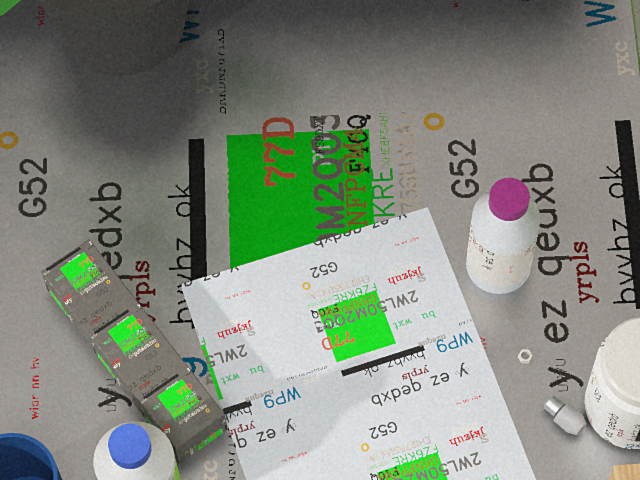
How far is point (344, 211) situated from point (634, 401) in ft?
1.01

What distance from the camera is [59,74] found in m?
1.74

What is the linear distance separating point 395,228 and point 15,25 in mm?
372

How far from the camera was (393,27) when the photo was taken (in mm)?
1751

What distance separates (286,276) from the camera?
5.440 feet

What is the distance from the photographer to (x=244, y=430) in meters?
1.60

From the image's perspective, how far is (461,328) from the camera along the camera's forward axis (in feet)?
5.37

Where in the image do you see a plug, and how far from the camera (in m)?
(565, 415), 1.588 m

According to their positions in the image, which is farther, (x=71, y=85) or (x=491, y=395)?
(x=71, y=85)

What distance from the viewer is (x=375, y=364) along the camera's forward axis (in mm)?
1626

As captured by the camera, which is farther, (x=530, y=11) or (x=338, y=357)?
(x=530, y=11)

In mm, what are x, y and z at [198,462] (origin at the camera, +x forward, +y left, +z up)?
(1595, 94, -171)

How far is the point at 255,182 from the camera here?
66.66 inches

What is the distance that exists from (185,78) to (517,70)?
0.28 metres

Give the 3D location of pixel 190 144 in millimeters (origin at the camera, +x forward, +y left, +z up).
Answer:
(1708, 107, 79)

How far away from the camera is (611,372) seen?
1.51 meters

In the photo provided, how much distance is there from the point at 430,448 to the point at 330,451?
7.7 cm

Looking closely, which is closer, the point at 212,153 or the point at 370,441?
the point at 370,441
